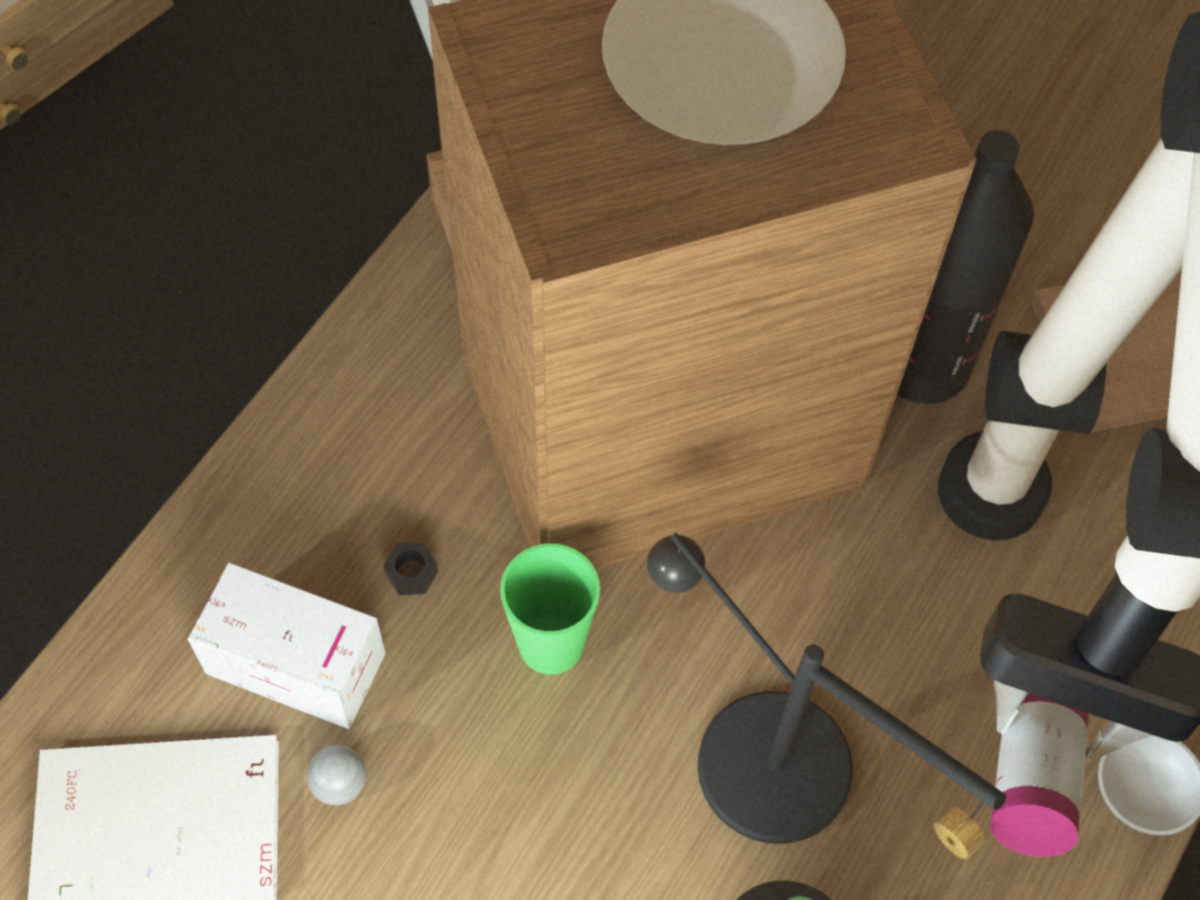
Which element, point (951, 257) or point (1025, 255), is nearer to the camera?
point (951, 257)

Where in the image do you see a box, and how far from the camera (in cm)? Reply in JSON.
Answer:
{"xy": [288, 645], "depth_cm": 133.9}

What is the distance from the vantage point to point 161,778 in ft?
4.44

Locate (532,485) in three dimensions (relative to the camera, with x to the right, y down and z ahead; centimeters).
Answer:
(-5.2, 2.7, 132.9)

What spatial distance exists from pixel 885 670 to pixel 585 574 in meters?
0.27

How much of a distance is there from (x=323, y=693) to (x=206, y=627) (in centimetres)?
10.6

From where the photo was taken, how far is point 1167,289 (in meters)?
1.57

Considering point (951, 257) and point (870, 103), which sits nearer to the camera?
point (870, 103)

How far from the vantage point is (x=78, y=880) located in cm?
131.6

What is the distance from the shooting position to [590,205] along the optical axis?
1077mm

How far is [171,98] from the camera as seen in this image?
8.116 feet

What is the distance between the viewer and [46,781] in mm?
1351

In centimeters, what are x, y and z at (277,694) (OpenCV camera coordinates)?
(-25.6, 19.4, 138.2)

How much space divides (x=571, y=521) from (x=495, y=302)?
0.21 m

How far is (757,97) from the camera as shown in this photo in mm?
1114

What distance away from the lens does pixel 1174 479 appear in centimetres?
94.9

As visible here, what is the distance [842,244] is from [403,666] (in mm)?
529

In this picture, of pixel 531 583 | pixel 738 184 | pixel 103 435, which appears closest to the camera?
pixel 738 184
